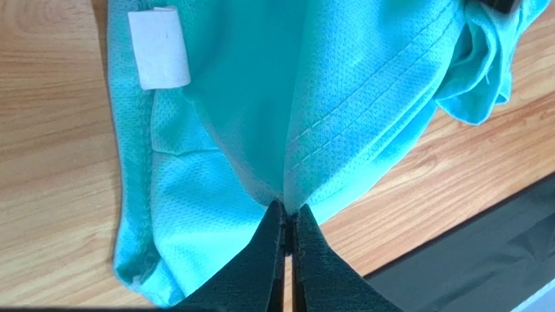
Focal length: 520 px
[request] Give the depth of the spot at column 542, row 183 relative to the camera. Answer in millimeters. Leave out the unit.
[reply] 359
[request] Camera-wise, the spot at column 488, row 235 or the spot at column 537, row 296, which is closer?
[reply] spot at column 488, row 235
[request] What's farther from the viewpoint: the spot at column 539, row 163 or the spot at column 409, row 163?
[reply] spot at column 539, row 163
